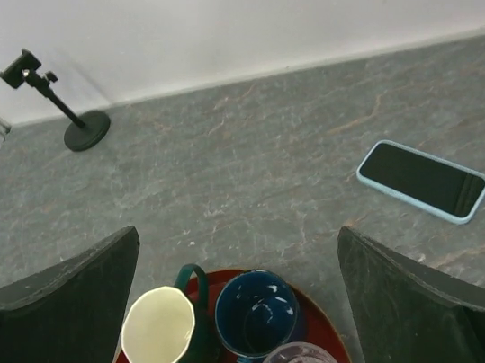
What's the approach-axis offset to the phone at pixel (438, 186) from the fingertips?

approx. 21 centimeters

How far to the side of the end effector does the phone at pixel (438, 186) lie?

26 centimeters to the right

